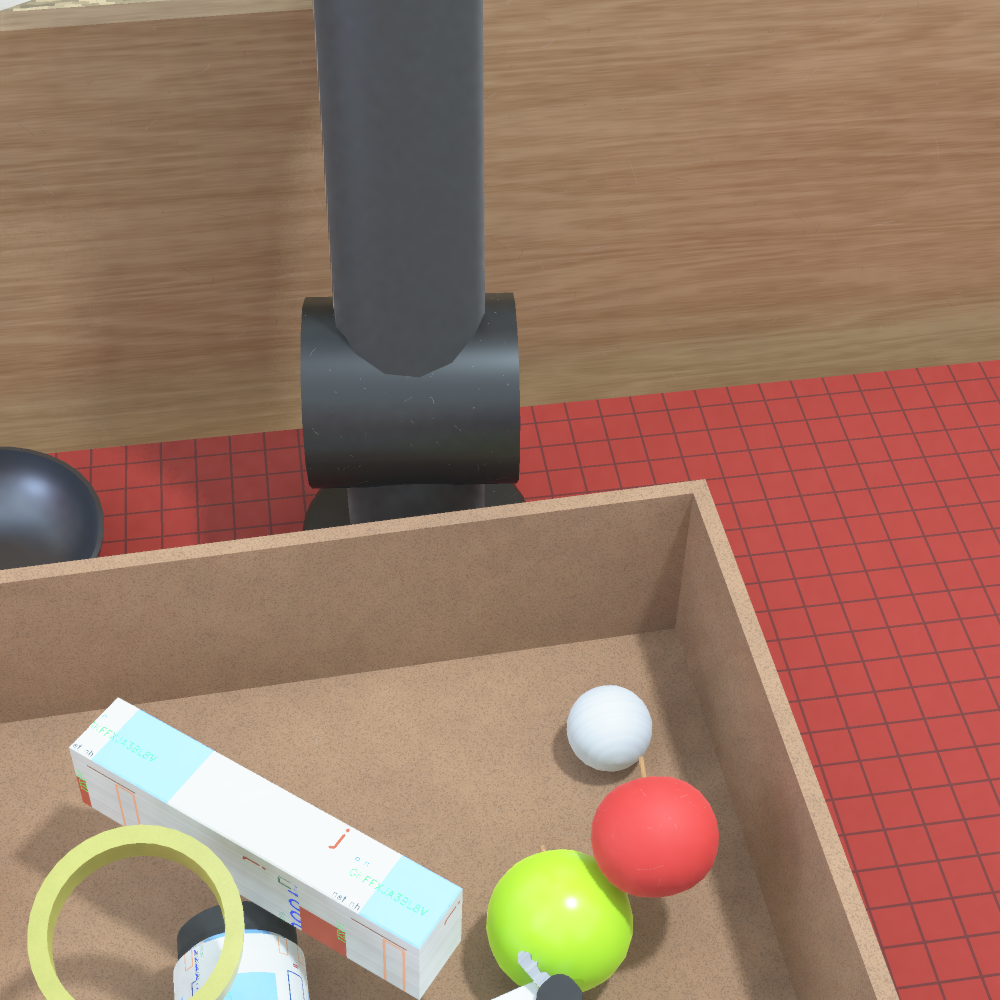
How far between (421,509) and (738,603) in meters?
0.192

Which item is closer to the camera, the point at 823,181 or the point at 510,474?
the point at 510,474

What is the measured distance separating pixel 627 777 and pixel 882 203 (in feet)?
1.409

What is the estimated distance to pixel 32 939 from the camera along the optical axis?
718 millimetres

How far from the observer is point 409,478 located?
90.8 centimetres

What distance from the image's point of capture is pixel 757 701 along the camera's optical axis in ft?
2.735

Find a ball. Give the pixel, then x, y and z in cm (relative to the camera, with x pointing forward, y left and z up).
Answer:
[609,728], at (89.2, -5.9, -12.2)

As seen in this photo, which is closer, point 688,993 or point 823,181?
point 688,993

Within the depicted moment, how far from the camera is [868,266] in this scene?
113.4 cm

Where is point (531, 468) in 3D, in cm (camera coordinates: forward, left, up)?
(108.9, -2.1, 2.1)

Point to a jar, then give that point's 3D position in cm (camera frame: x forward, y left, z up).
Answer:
(259, 963), at (77.7, 11.2, -21.6)

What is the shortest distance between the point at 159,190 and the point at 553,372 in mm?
305

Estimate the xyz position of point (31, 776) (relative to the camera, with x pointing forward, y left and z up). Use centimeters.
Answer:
(91.9, 25.8, -15.2)

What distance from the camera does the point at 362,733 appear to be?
0.940m

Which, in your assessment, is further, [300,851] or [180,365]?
[180,365]

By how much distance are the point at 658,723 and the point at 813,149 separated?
0.381m

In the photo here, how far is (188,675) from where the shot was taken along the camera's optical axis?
3.092 feet

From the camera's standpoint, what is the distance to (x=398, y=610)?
935 millimetres

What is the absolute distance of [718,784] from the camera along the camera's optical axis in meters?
0.919
